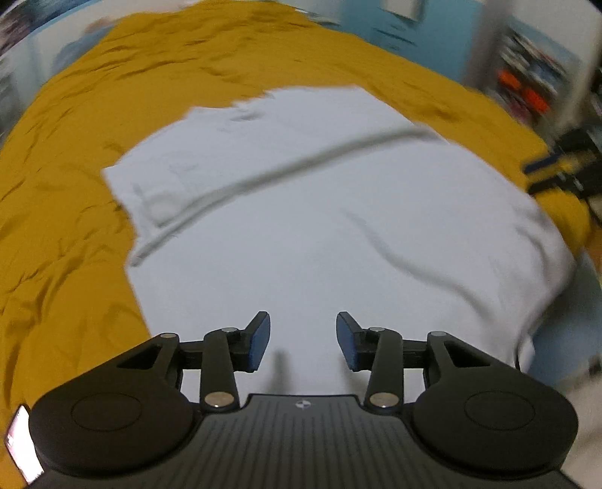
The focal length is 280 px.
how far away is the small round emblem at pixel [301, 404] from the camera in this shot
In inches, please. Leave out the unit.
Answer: 2.4
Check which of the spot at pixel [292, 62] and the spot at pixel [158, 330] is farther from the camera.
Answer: spot at pixel [292, 62]
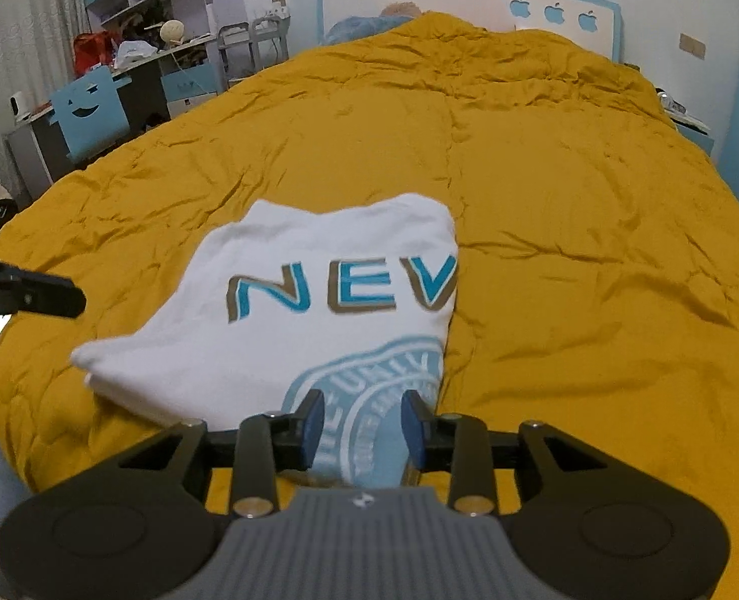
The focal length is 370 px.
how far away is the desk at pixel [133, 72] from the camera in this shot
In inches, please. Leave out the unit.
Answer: 67.3
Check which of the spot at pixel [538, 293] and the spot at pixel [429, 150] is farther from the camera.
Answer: spot at pixel [429, 150]
